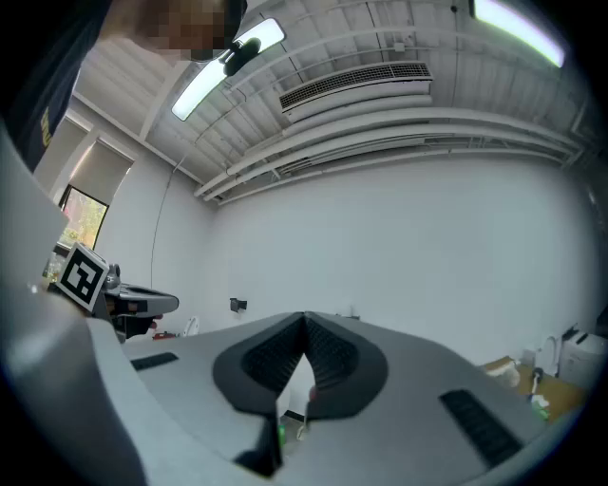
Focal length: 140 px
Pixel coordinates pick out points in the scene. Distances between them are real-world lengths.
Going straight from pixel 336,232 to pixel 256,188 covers 1.30 m.
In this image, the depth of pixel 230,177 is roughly 1.85 m.
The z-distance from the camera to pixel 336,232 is 1.20 m.
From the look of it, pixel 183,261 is 1.76 m from the camera.
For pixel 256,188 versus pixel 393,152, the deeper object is pixel 256,188.
